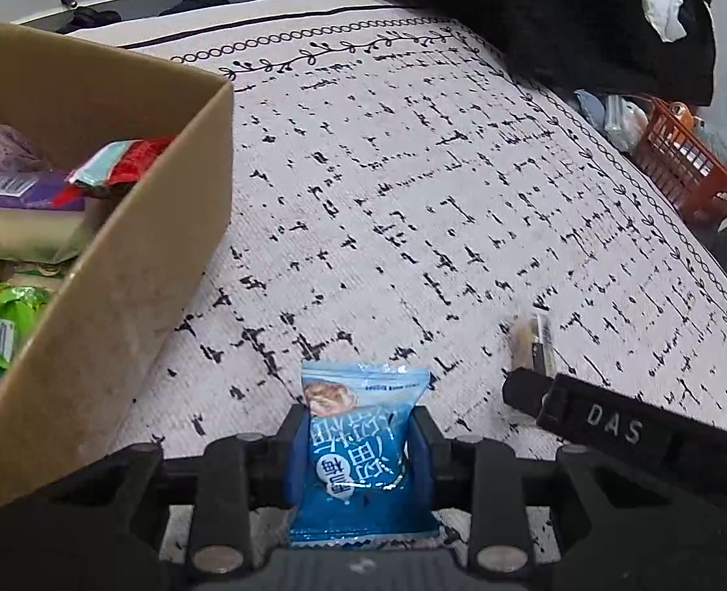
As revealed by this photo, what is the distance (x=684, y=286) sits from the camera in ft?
1.100

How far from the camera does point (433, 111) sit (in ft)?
1.126

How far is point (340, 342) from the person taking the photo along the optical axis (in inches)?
8.66

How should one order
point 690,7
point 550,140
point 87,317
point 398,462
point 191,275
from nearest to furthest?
1. point 87,317
2. point 398,462
3. point 191,275
4. point 550,140
5. point 690,7

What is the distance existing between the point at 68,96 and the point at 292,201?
132mm

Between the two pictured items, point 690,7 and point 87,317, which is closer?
point 87,317

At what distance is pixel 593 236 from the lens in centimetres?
32.6

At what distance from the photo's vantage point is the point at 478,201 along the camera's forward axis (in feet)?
0.991

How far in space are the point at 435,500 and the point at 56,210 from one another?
149mm

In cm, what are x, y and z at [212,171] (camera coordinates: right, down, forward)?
(-5.5, -4.5, 16.6)

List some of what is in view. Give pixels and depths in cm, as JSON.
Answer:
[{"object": "cardboard box", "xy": [117, 283], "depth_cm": 12.0}, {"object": "blue snack packet", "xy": [358, 453], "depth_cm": 13.5}]

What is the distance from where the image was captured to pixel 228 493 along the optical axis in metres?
0.077

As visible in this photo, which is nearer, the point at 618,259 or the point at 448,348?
the point at 448,348

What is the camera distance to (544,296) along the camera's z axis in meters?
0.276

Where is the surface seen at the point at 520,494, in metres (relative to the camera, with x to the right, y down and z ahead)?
(0.028, 0.035, 0.078)

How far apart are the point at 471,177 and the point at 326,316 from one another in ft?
0.513

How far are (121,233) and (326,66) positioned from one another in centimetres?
28.5

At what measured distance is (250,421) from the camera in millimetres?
187
